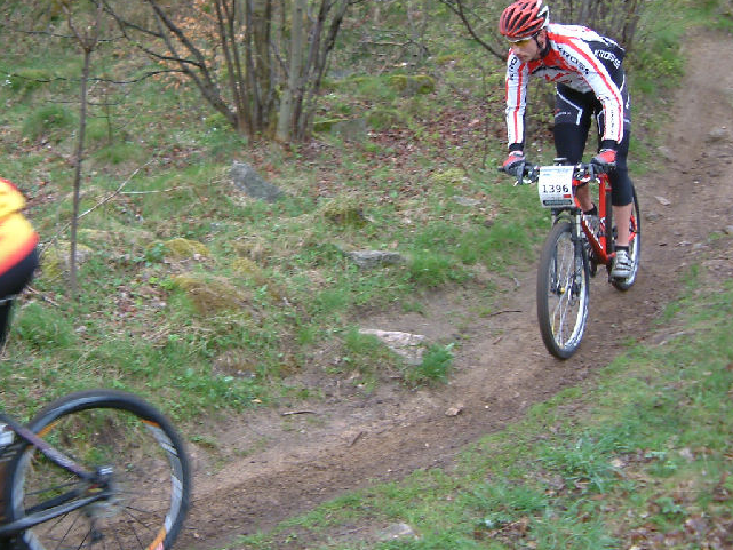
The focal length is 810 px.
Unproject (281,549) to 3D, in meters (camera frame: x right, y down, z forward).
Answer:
(-0.40, 1.28, 3.80)

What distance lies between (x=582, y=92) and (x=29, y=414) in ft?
14.0

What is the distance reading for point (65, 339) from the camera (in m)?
5.14

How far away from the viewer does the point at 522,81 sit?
224 inches

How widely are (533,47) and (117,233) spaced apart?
3612mm

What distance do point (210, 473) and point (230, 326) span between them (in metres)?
1.23

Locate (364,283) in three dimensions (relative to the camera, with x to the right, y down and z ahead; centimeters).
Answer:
(-2, 7, 667)

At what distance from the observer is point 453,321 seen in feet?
21.2

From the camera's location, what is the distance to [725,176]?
30.4 feet

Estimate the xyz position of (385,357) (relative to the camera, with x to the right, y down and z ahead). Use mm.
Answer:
(138, 582, 5752)

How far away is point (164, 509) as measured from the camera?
4.04m

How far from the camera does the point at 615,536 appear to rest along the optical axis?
3.56m

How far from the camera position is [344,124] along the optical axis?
33.6 feet

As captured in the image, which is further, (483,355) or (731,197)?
(731,197)

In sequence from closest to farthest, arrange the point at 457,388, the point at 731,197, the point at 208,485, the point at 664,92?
the point at 208,485, the point at 457,388, the point at 731,197, the point at 664,92

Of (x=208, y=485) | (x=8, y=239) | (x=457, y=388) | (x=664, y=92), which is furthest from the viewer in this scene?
(x=664, y=92)

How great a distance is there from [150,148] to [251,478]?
6118 mm

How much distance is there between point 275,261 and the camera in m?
6.76

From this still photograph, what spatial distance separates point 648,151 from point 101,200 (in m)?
6.42

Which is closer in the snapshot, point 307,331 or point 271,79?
point 307,331

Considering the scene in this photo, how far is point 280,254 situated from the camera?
6858mm

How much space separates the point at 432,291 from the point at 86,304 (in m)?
2.76

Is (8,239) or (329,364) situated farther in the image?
(329,364)
